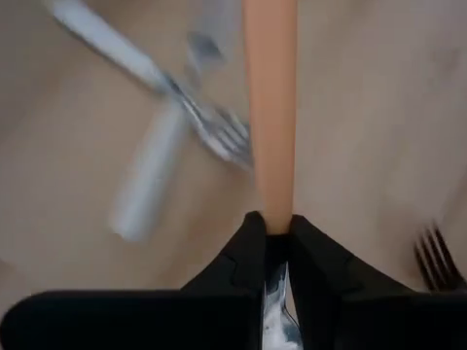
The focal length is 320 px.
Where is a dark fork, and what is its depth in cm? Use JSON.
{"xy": [445, 280], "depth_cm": 20.5}
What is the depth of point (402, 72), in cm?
22.7
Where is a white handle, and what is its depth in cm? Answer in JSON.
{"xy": [142, 194], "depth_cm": 18.2}
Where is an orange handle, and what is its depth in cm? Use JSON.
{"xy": [271, 49], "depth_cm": 7.6}
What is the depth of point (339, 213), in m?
0.203
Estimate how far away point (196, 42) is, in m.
0.207
